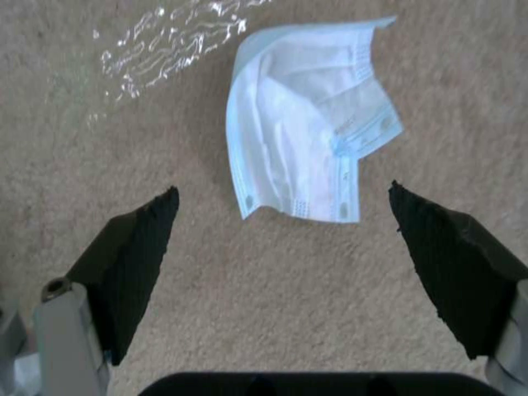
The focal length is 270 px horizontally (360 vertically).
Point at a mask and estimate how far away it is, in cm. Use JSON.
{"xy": [308, 137], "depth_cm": 16.4}
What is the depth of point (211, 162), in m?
0.193
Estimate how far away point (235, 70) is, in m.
0.154
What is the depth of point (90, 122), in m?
0.184
